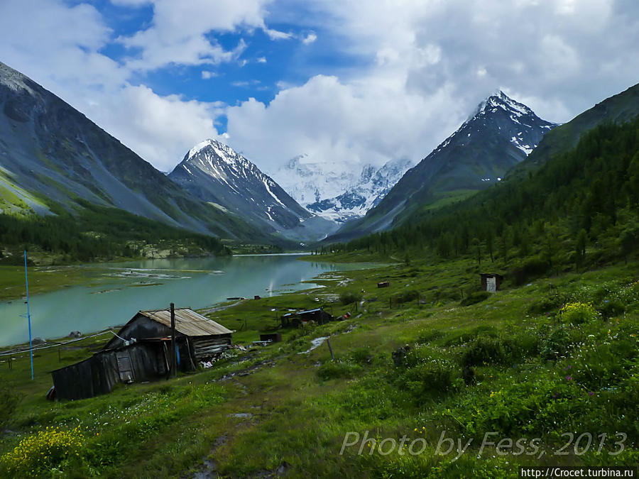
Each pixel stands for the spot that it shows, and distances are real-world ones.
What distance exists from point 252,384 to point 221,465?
12.1 meters

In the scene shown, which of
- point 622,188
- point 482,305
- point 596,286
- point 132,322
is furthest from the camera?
point 622,188

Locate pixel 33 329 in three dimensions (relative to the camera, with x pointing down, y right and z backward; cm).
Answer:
(1780, -5657, -6650)

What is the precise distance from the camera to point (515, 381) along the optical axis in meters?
10.8

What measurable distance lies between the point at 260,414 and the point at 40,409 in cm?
2377

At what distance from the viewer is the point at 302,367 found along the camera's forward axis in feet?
82.7

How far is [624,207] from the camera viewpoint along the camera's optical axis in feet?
201

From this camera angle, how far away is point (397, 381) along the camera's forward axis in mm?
14922

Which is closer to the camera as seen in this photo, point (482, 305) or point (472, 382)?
point (472, 382)

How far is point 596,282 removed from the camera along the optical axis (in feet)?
89.6

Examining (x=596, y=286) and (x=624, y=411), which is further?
(x=596, y=286)

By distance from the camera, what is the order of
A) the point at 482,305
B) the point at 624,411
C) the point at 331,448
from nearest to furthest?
1. the point at 624,411
2. the point at 331,448
3. the point at 482,305

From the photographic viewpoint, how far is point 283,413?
47.9 feet

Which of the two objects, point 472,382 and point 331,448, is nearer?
point 331,448

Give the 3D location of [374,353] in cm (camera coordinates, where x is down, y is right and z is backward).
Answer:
(760, 366, -2239)

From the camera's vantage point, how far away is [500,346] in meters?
13.8

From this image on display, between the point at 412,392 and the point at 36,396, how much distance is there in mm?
38548

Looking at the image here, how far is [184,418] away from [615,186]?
8774 centimetres

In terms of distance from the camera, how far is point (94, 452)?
12.4 meters

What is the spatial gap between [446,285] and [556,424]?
6409 cm

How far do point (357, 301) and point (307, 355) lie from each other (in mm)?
44630

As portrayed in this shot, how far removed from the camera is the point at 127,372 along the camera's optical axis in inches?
1358

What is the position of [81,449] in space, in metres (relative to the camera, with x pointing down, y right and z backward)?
(7.71, -8.74, -12.36)
